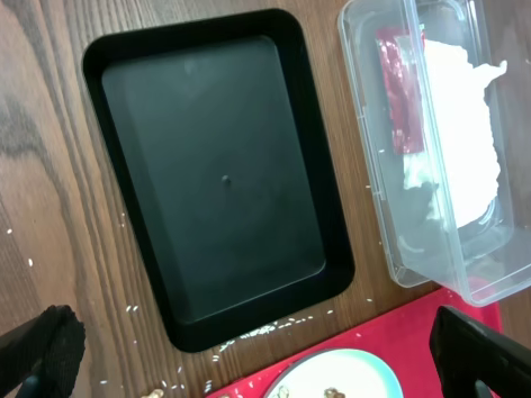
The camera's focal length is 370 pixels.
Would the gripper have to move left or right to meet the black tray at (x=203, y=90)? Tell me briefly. Left, I think.
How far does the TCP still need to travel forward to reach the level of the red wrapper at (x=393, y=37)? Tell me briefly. Around 34.6 centimeters to go.
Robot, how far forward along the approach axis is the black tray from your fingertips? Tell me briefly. 27.7 centimeters from the fingertips.
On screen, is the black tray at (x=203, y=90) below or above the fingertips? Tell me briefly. In the picture, the black tray at (x=203, y=90) is above the fingertips.
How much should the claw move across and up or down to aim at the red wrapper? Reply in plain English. 14.3 centimeters to the right and 5.4 centimeters up to line up with the red wrapper.
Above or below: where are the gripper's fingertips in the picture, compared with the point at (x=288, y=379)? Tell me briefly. The gripper's fingertips appear above the point at (x=288, y=379) in the picture.
